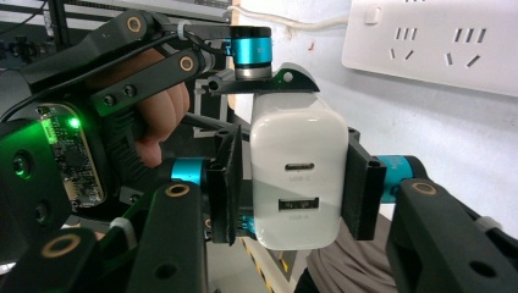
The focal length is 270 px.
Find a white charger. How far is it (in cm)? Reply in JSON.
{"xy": [299, 134], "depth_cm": 9.2}
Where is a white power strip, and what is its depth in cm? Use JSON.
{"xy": [434, 40], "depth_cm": 17.7}
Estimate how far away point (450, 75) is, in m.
0.171
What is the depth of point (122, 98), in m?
0.105
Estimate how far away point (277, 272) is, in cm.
199.6
